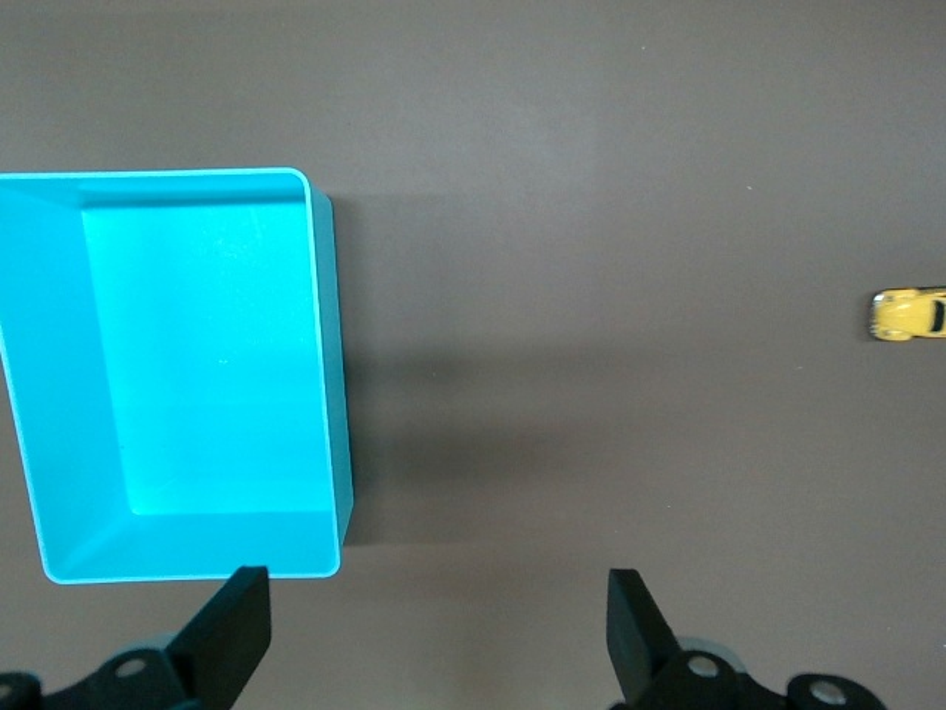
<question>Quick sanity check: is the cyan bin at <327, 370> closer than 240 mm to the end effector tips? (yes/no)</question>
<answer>no</answer>
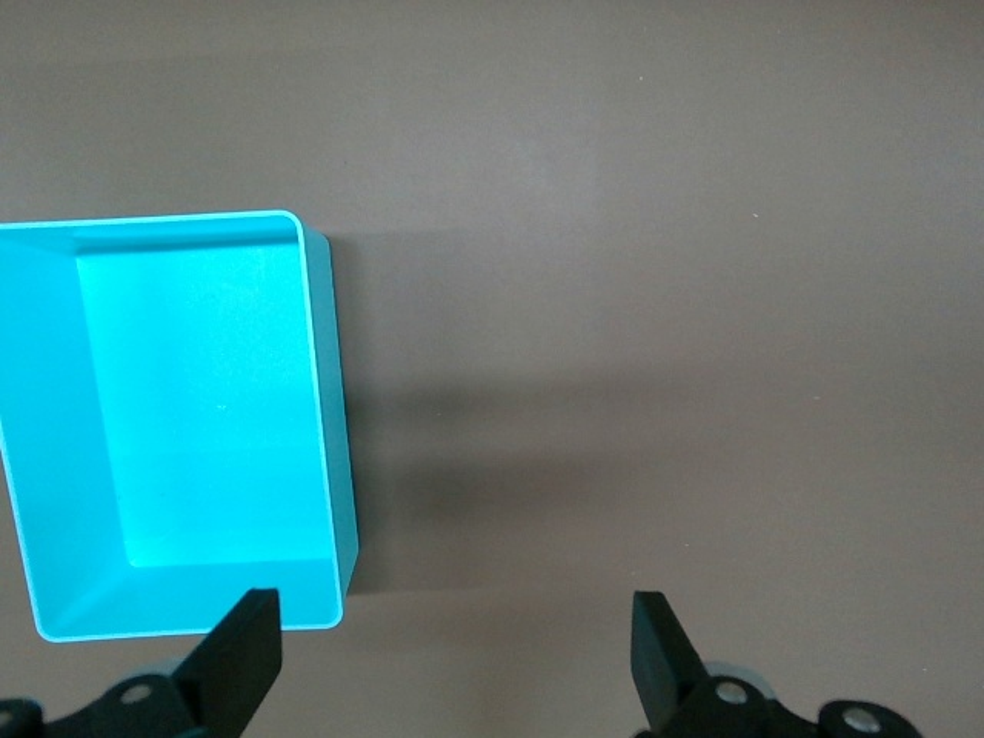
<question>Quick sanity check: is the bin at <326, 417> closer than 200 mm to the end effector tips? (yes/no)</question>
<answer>no</answer>
